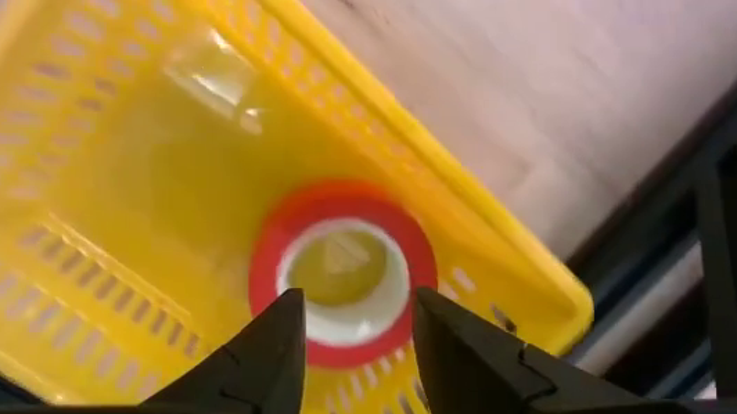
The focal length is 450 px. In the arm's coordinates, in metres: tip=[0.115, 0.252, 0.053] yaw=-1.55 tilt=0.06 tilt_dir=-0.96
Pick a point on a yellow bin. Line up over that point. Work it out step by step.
Yellow bin: pixel (154, 105)
Going straight down, the gripper lands at: (346, 239)
Offset right in the image ≈ -0.063 m
Offset up in the image ≈ 0.046 m
Image right, in the arm's axes = (cos(yaw), sin(yaw)) = (cos(-1.55), sin(-1.55)) = (0.021, -1.000)
Image up, in the arm's axes = (-sin(yaw), cos(yaw)) = (1.000, 0.021)
Move = offset right * image right + offset up * image up = -0.063 * (0.021, -1.000) + 0.046 * (1.000, 0.021) = (0.045, 0.064) m
Goal = tip + move = (0.115, 0.252) + (0.045, 0.064) = (0.160, 0.316) m
Length of the move = sqrt(0.045^2 + 0.064^2) = 0.078 m
Lined up before moving (within 0.02 m)? 0.078 >= 0.02, so no
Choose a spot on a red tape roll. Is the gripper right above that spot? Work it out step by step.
Red tape roll: pixel (330, 201)
Going straight down, the gripper lands at: (346, 239)
Offset right in the image ≈ -0.007 m
Offset up in the image ≈ 0.018 m
Image right, in the arm's axes = (cos(yaw), sin(yaw)) = (cos(-1.55), sin(-1.55)) = (0.021, -1.000)
Image up, in the arm's axes = (-sin(yaw), cos(yaw)) = (1.000, 0.021)
Move = offset right * image right + offset up * image up = -0.007 * (0.021, -1.000) + 0.018 * (1.000, 0.021) = (0.018, 0.007) m
Goal = tip + move = (0.115, 0.252) + (0.018, 0.007) = (0.133, 0.259) m
Length of the move = sqrt(0.018^2 + 0.007^2) = 0.019 m
Lined up (within 0.02 m)? 0.019 < 0.02, so yes
